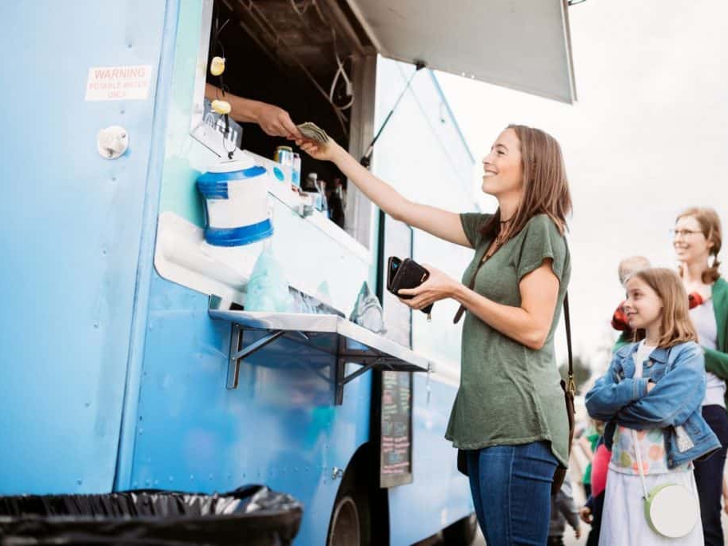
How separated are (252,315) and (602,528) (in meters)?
1.77

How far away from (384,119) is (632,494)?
2.02 metres

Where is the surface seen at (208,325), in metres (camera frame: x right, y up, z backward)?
(-0.42, -0.14, -2.00)

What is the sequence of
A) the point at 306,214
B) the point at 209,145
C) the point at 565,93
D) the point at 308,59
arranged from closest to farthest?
the point at 209,145
the point at 306,214
the point at 565,93
the point at 308,59

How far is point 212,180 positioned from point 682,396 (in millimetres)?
1914

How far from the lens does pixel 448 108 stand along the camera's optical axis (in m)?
5.33

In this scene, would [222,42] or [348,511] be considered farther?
[222,42]

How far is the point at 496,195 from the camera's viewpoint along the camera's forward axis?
2493 mm

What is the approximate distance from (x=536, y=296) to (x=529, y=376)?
0.77 feet

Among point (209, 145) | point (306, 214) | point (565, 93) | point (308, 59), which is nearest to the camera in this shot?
point (209, 145)

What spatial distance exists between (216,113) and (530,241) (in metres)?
1.13

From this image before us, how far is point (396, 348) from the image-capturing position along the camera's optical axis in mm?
2413

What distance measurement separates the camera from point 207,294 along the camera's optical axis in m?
2.01

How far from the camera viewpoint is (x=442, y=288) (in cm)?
223

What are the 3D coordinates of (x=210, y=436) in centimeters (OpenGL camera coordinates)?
(-41, -44, -198)

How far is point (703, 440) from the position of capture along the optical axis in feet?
9.24

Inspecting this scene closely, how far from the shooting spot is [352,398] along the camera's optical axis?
10.2ft

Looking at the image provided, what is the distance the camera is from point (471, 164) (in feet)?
20.5

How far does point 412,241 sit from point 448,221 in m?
1.42

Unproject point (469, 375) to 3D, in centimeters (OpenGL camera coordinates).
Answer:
(32, -31, -229)

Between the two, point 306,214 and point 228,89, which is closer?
point 306,214

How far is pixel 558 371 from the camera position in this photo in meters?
2.31

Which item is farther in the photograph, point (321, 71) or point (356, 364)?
point (321, 71)
